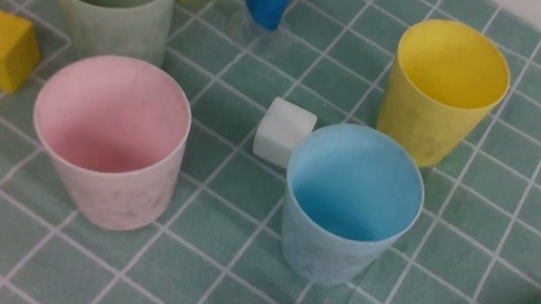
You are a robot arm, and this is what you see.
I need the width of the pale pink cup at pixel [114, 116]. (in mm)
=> 78
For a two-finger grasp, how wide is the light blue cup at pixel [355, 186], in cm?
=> 7.7
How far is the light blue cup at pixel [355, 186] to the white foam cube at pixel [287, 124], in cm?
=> 7.0
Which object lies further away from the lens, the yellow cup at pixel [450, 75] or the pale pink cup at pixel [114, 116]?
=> yellow cup
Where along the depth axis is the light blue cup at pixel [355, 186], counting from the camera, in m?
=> 0.409
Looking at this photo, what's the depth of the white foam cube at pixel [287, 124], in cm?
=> 43.6
